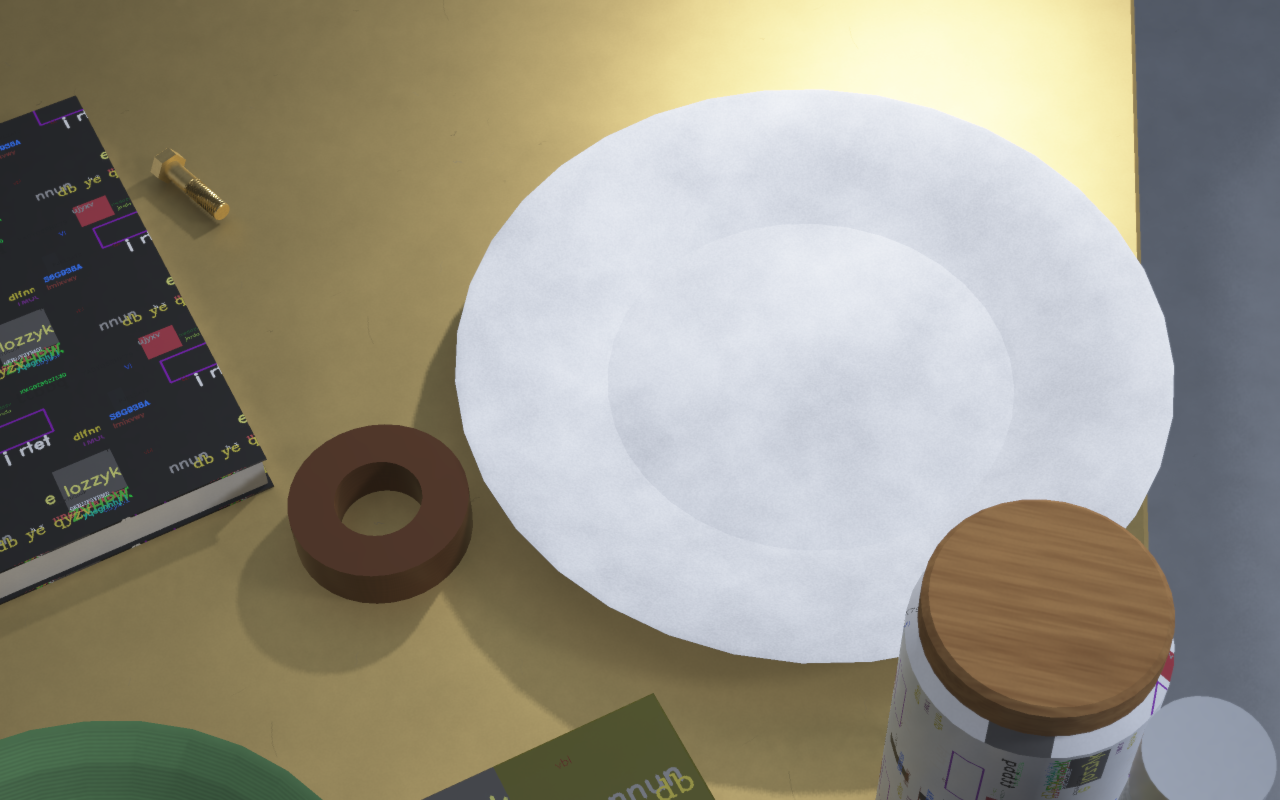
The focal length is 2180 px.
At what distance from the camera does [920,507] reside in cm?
80.1

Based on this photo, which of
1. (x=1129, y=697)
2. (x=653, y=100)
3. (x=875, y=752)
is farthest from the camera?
(x=653, y=100)

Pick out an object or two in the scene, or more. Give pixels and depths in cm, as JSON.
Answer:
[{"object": "bolt", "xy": [188, 182], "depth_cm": 89.2}]

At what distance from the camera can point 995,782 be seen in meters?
0.62

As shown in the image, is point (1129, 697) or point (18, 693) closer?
point (1129, 697)

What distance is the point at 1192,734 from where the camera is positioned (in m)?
0.49

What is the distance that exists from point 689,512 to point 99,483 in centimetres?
21.5

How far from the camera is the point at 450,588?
788 mm

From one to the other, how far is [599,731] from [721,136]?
0.920ft

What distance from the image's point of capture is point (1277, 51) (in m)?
2.03

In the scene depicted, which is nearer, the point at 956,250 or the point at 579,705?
the point at 579,705

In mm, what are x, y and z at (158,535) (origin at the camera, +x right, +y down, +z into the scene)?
(-177, 50, 803)

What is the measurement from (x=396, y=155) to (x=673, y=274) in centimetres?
13.4

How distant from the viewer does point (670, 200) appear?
2.890ft

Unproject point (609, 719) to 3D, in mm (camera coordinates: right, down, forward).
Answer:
(-10, 106, 724)

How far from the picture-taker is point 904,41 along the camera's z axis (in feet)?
3.11

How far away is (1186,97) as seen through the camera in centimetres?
199.7

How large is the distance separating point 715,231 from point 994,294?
11.4 centimetres
